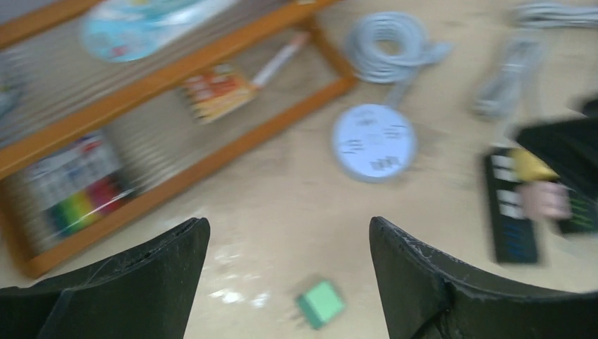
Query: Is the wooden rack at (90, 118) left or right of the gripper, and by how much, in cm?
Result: 18.6 cm to the left
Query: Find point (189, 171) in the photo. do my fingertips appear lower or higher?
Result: lower
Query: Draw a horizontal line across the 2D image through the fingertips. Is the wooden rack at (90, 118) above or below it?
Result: above
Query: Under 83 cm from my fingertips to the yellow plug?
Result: yes
